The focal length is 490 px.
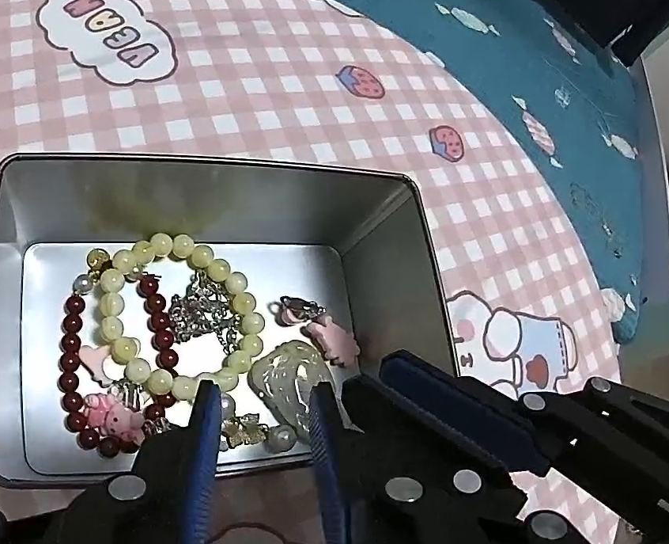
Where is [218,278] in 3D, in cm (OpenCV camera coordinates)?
(-4.8, 0.3, 19.7)

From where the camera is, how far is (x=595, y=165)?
0.944m

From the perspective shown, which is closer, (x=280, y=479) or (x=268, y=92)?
(x=280, y=479)

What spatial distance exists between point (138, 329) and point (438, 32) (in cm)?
90.9

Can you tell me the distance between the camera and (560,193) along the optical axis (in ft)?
2.730

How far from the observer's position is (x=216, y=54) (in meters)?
0.250

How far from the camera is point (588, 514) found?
0.254m

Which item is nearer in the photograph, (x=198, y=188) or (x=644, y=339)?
(x=198, y=188)

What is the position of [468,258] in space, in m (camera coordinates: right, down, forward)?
(0.078, -0.008, 0.274)

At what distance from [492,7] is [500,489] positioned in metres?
1.245

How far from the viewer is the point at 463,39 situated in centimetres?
91.3

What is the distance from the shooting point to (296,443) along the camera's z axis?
19.2 cm

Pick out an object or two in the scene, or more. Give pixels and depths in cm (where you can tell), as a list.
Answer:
- silver chain [205,312]
- pink charm [331,336]: 20.9 cm
- dark red bead bracelet [68,367]
- pale yellow bead bracelet [114,312]
- silver metal tin [201,177]: 15.2 cm
- clear pendant [292,387]

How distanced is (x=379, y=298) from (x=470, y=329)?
8.1cm

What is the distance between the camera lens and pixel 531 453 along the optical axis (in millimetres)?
118

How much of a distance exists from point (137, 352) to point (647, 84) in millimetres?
1620

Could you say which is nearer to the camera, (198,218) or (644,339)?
(198,218)

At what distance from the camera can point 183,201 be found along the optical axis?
0.166 metres
